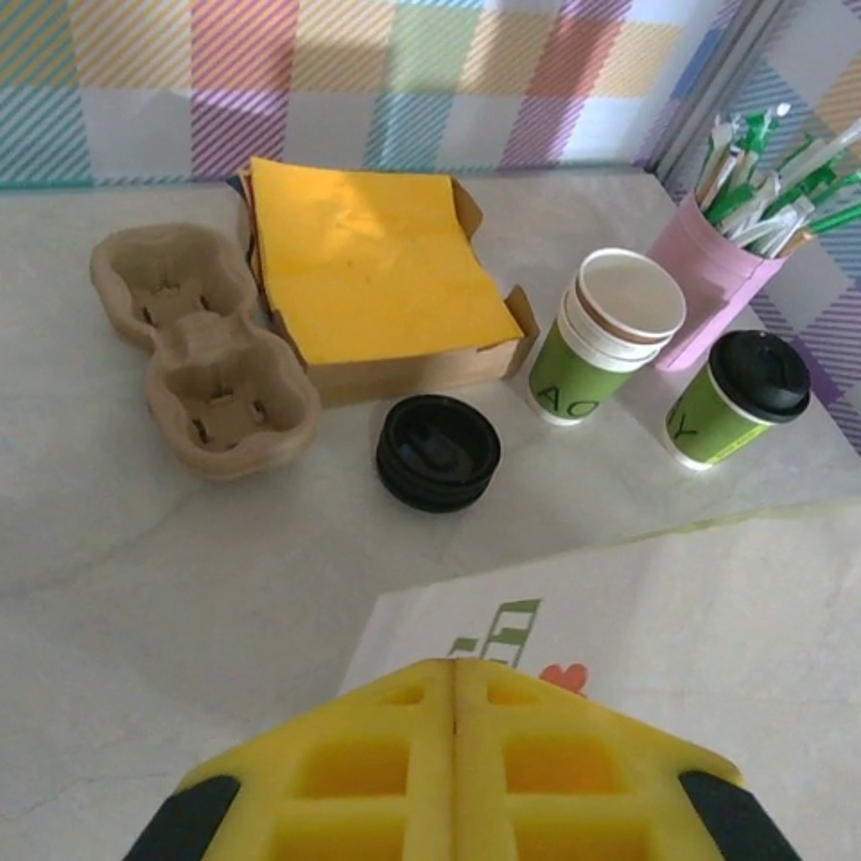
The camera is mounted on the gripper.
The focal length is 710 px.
depth at the brown pulp cup carrier: 20.4 inches
far object the pink cup vs the bag @ (765, 637): the pink cup
the round black lid @ (759, 372) depth estimate: 21.9 inches
the round black lid @ (759, 372) width across: 3.3 inches
